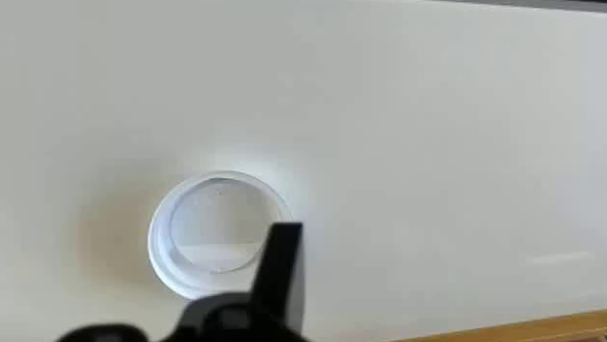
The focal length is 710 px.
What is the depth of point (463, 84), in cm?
46.7
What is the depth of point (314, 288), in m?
0.502
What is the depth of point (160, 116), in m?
0.424
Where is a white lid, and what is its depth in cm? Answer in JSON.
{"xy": [214, 216], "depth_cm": 45.9}
